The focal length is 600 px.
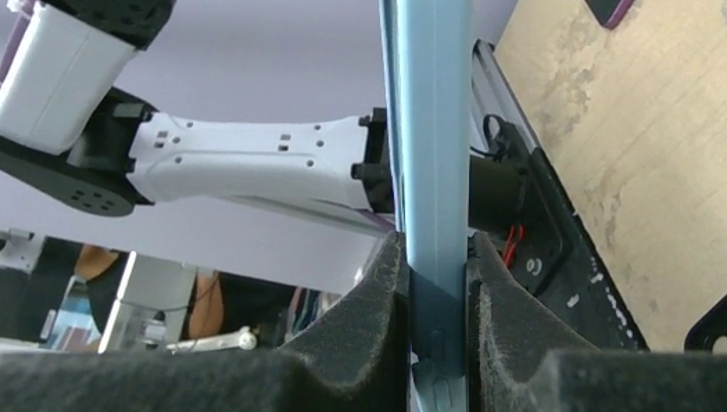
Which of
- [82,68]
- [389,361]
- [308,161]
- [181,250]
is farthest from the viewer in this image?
[181,250]

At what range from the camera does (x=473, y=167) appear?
50.4cm

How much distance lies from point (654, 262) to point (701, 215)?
4.5 centimetres

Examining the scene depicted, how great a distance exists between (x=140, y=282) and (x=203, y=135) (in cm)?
88.3

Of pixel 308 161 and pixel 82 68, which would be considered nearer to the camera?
pixel 82 68

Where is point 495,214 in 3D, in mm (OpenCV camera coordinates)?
(113, 7, 504)

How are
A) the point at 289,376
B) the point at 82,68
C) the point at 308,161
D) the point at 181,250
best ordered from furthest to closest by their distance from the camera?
the point at 181,250 → the point at 308,161 → the point at 82,68 → the point at 289,376

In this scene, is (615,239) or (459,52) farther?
(615,239)

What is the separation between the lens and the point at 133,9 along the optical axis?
0.33m

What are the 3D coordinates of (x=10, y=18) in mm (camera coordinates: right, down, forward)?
(-398, -215, 734)

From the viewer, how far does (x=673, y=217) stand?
345mm

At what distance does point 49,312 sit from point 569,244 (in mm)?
1130

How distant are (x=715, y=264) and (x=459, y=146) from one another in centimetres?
27.0

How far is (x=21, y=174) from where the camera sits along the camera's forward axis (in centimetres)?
50.3

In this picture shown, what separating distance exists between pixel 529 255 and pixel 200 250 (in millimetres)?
671

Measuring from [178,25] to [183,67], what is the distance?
0.05 metres

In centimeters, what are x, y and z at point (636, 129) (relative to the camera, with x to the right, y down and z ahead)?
(19.1, -5.3, 39.9)

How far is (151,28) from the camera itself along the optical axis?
344 mm

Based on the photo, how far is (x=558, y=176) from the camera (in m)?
0.49

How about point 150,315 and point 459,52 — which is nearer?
point 459,52

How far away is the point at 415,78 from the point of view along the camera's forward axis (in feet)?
0.32

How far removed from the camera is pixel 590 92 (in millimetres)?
468

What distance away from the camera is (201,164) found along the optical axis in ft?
1.63
